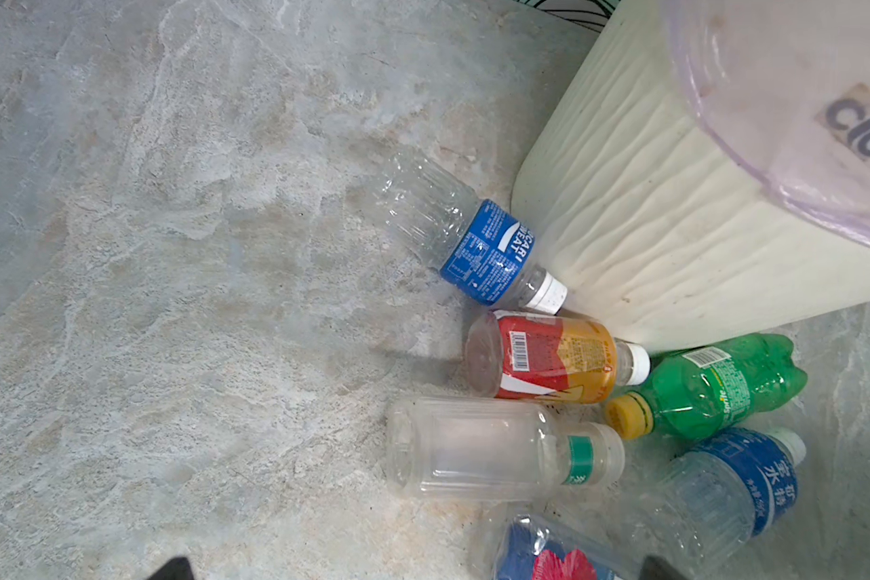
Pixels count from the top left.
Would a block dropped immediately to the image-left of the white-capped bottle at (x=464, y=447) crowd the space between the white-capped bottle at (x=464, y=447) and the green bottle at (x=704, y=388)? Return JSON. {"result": "no"}
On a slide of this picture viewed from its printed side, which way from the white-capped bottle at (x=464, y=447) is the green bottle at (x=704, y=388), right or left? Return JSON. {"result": "right"}
